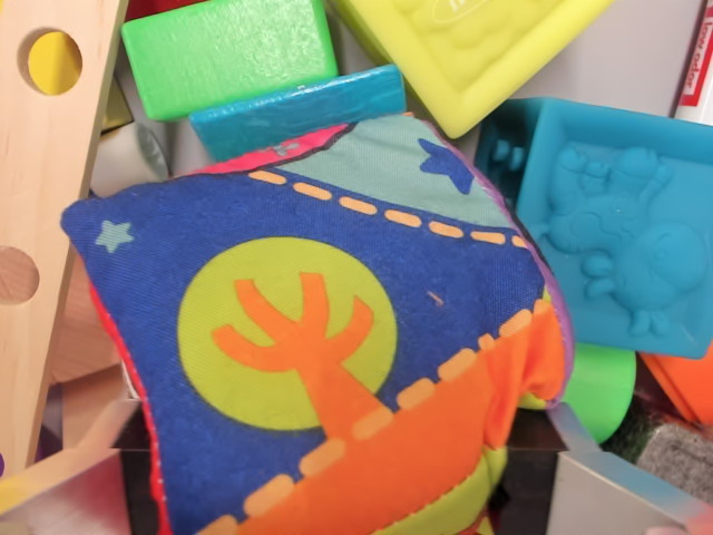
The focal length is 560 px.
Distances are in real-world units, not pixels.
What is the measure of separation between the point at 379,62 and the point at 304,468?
11.2cm

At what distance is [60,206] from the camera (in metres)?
0.132

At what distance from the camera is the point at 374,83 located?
4.57 inches

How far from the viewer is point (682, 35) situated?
170 mm

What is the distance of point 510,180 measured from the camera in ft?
0.448

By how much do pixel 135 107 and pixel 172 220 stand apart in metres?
0.105

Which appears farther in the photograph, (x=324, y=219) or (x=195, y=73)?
(x=195, y=73)

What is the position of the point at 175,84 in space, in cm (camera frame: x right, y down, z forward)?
(-4.3, -4.2, 12.9)

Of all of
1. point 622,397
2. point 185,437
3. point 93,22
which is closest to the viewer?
point 185,437

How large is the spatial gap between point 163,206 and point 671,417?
149 mm

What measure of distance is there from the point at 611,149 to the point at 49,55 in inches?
5.35

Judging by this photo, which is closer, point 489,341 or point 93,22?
point 489,341

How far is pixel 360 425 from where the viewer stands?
0.259ft

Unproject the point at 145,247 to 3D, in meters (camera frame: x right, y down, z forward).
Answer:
(-0.031, -0.003, 0.081)

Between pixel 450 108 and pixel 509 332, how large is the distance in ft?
0.205

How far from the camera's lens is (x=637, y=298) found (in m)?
0.137

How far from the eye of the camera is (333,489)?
0.254 ft

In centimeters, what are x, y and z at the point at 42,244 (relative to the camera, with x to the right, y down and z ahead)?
(-7.5, -0.6, 13.3)

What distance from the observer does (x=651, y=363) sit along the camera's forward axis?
0.164 m

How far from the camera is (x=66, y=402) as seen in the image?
0.608 feet

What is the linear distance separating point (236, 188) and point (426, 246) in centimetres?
3.1

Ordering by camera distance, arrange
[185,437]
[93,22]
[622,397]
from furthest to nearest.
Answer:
1. [622,397]
2. [93,22]
3. [185,437]
